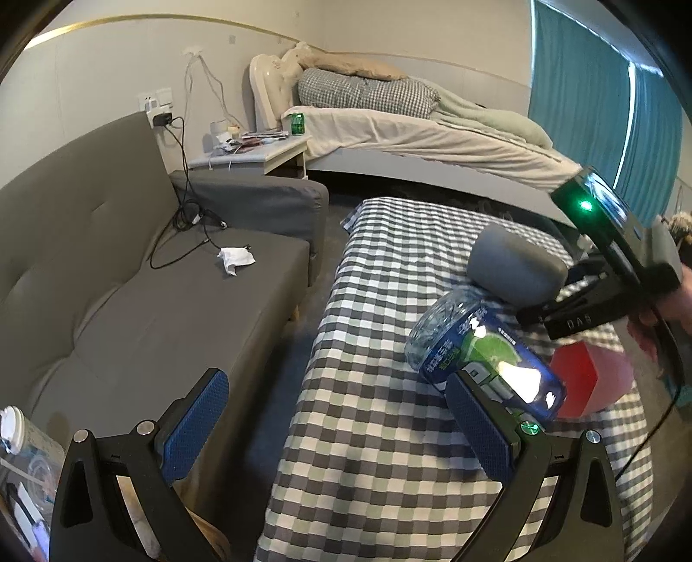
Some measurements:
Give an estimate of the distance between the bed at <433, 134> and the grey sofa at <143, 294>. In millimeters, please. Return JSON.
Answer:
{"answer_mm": 1377}
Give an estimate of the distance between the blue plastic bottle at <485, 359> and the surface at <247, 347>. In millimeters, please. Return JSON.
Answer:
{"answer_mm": 432}
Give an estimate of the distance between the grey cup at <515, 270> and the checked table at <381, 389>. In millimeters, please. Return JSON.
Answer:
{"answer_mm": 173}
